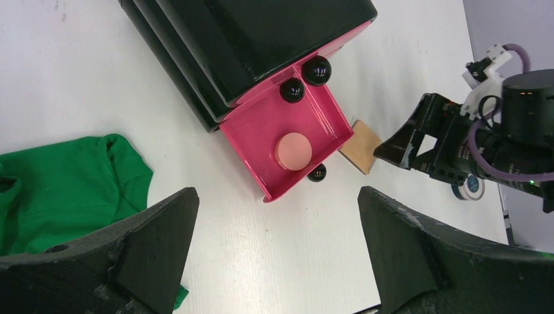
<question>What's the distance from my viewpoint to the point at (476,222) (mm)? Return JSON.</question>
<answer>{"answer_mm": 570}</answer>
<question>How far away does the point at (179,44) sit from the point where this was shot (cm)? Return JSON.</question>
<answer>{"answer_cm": 27.5}</answer>
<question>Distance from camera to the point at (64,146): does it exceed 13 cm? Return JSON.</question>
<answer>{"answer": true}</answer>
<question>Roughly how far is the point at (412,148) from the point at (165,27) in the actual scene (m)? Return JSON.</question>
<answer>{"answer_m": 0.316}</answer>
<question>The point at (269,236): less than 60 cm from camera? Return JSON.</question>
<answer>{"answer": true}</answer>
